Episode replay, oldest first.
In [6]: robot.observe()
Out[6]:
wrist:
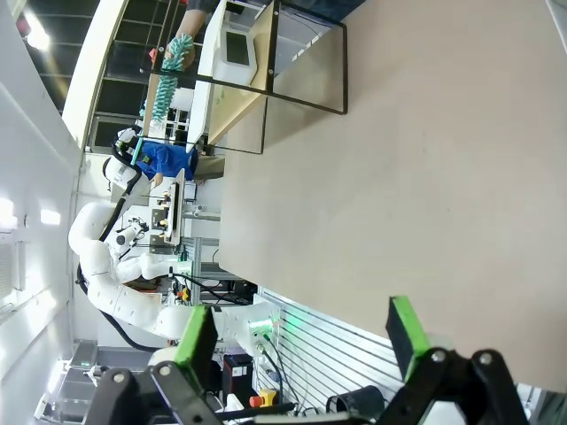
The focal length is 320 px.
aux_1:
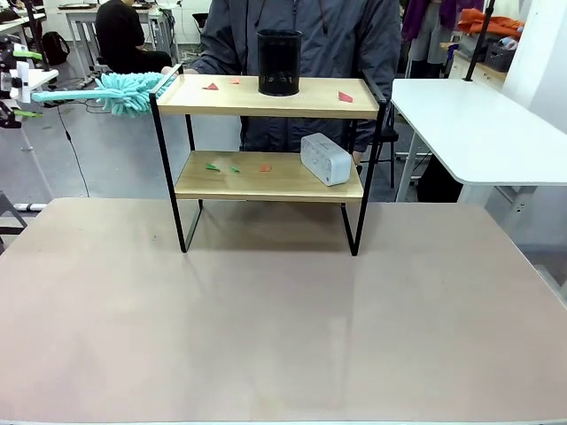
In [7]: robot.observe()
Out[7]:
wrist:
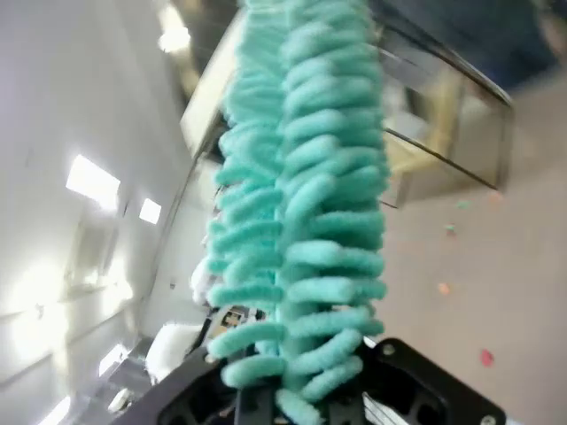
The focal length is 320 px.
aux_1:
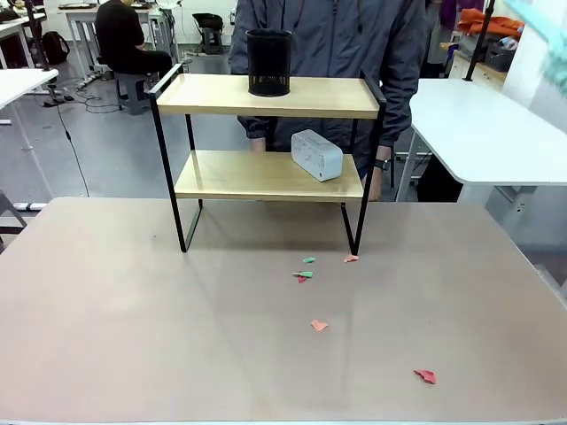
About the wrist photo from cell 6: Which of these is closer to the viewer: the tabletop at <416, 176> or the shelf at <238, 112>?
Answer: The tabletop
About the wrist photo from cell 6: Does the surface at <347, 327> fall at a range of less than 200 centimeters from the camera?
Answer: Yes
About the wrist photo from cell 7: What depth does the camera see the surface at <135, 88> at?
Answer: Approx. 257.8 centimeters
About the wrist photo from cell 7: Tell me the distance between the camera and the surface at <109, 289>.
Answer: Approx. 345.0 centimeters
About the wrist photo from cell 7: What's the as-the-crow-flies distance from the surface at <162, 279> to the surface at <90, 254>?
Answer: Approx. 242.8 centimeters
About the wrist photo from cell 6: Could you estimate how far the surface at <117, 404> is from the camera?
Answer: Approx. 7.7 centimeters
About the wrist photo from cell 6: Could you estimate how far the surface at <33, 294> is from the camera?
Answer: Approx. 290.8 centimeters
